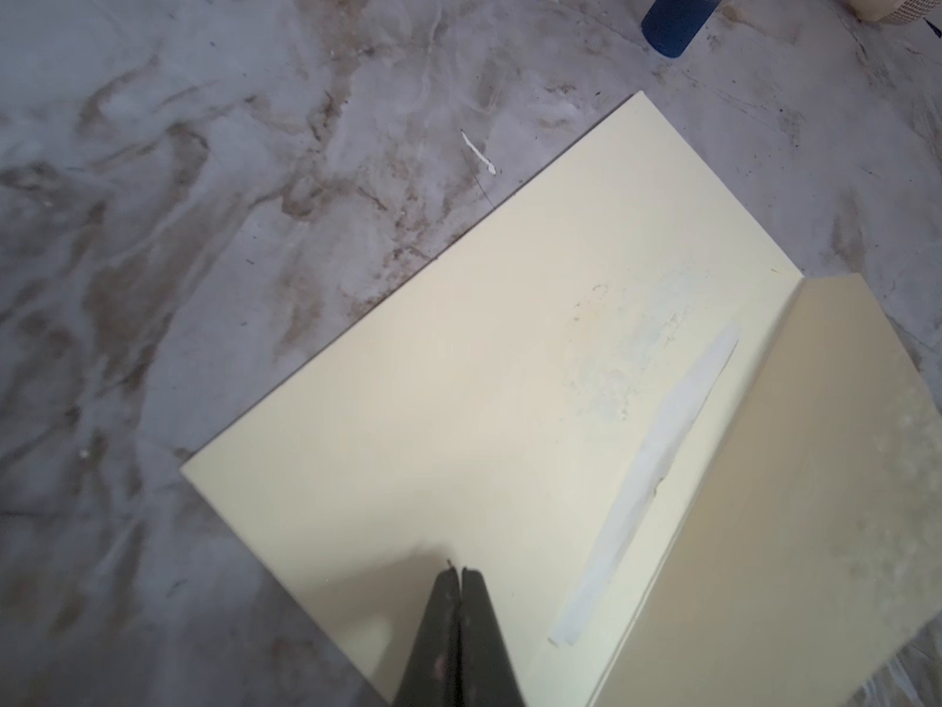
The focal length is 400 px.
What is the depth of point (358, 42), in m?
0.141
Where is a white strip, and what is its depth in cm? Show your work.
Location: (679, 408)
Endpoints: (554, 644), (722, 330)
Apparent size = √((722 - 554)² + (644 - 330)²) = 356 px
Real size ≈ 12.2 cm
Depth = focal length × real size / apparent size = 400 × 12.2 / 356 = 13.7 cm
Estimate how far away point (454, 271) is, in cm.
12.5
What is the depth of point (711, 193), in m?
0.177
